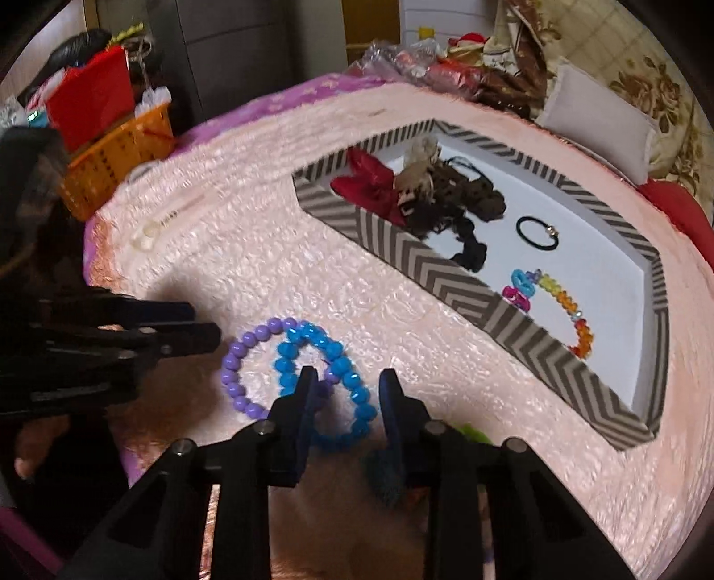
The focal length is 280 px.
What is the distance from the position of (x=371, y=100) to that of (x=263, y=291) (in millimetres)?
527

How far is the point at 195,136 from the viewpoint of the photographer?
47.2 centimetres

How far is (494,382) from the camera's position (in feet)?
0.443

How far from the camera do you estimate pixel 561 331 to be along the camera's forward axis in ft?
0.473

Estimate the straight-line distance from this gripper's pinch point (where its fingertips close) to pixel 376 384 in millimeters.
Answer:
22

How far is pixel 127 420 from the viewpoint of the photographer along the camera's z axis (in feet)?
0.429

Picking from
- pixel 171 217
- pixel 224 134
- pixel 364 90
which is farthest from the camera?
pixel 364 90

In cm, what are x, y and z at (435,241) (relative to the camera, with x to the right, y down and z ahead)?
(7.0, -4.9, 19.8)

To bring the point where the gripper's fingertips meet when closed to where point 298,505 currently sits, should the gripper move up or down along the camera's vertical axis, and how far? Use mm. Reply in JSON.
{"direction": "down", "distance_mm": 63}

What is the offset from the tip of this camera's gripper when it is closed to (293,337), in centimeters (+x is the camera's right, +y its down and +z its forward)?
(-3.1, -1.8, 2.5)

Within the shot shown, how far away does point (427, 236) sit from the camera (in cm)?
20.2

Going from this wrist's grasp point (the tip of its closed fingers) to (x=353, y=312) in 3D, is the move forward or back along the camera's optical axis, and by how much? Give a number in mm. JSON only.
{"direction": "forward", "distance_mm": 41}

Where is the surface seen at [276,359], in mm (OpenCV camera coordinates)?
(-40, 32, 155)

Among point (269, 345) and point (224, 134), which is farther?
point (224, 134)

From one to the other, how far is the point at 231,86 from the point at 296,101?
0.765m

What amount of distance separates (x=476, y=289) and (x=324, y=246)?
11.8 centimetres

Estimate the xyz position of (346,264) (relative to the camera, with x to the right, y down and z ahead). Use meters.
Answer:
(0.002, -0.029, 0.193)

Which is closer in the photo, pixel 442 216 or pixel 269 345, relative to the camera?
pixel 269 345

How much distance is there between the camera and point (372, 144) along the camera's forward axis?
249 millimetres

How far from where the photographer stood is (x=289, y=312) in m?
0.174

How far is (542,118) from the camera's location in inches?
20.28

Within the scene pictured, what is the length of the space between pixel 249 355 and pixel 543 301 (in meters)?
0.204

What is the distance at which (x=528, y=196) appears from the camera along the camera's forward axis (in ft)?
0.756

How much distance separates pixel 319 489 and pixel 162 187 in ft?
1.371

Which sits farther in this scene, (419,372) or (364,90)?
(364,90)

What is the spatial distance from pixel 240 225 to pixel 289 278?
9.0 centimetres

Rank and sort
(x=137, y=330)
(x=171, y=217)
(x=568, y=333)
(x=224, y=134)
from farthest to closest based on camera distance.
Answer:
(x=224, y=134) > (x=171, y=217) > (x=568, y=333) > (x=137, y=330)
